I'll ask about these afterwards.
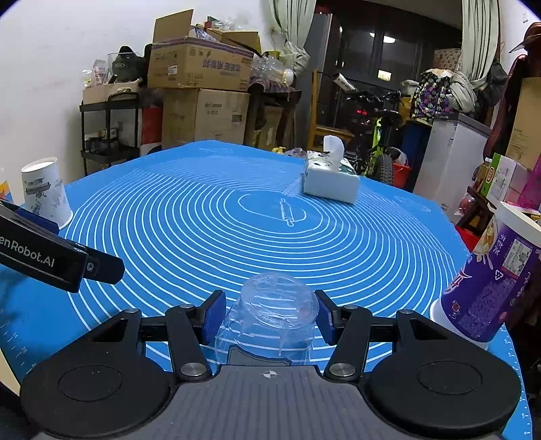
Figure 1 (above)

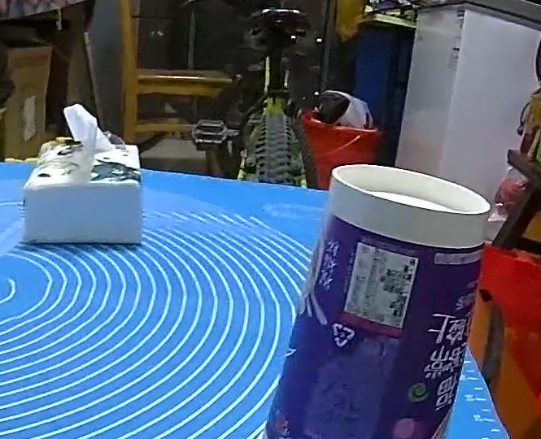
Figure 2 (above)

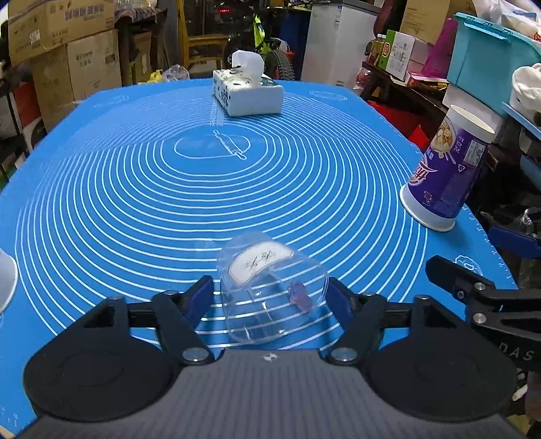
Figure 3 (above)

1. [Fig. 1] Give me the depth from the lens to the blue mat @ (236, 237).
About 10.6 inches
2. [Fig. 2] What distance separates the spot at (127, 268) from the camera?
About 16.3 inches
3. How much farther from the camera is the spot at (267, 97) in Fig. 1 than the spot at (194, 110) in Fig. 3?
41.1 inches
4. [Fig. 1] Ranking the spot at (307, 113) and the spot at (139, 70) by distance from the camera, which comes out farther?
The spot at (307, 113)
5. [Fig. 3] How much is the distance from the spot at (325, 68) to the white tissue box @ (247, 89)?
About 51.0 inches
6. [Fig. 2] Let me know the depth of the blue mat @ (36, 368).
About 11.1 inches
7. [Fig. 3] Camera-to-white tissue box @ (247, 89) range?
About 13.5 inches
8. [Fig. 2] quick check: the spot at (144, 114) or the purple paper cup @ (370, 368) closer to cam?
The purple paper cup @ (370, 368)
